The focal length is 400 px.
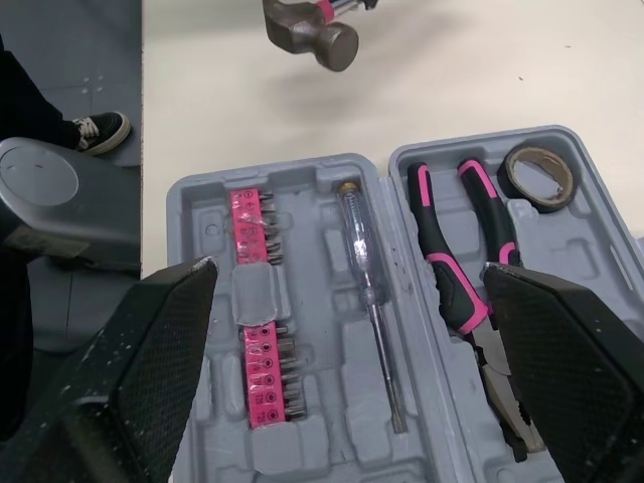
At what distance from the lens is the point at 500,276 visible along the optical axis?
92 mm

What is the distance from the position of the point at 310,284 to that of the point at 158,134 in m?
0.153

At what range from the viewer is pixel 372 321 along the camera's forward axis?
198mm

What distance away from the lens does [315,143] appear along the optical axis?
0.848 ft

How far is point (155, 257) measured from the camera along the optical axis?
230 millimetres

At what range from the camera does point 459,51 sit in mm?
287

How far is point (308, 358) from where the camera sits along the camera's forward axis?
19.5cm

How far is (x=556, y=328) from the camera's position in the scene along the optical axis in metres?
0.071

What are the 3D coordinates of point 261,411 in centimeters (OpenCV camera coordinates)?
(-2.9, 7.8, 18.1)

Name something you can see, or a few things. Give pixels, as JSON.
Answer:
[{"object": "clear-handled screwdriver", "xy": [366, 282]}]

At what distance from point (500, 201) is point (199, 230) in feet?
0.571

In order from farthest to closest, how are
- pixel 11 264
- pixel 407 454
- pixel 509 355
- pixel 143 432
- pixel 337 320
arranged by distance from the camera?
pixel 11 264
pixel 337 320
pixel 407 454
pixel 509 355
pixel 143 432

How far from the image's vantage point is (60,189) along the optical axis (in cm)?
31.7

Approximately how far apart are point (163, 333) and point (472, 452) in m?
0.165

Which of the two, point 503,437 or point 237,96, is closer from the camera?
point 503,437

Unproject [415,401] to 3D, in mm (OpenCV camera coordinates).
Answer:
(44, 74, 183)

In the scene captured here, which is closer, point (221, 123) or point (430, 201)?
point (430, 201)

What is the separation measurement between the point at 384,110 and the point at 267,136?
0.083 metres
